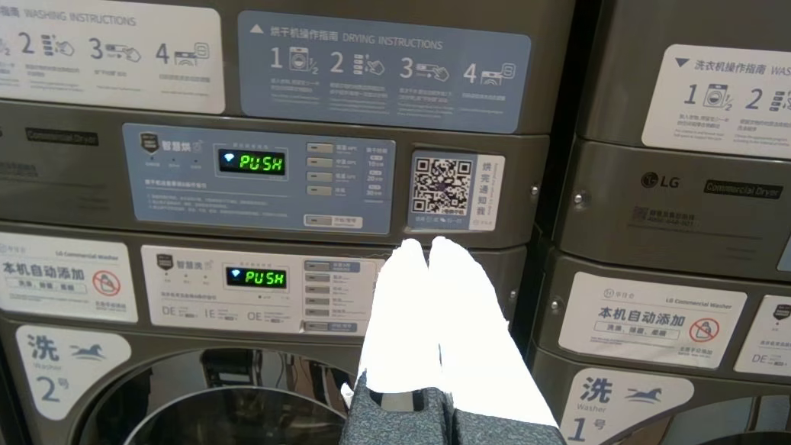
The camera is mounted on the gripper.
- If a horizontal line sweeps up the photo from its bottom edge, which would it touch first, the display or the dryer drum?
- the dryer drum
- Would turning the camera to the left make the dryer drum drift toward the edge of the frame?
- no
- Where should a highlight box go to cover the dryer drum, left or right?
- left
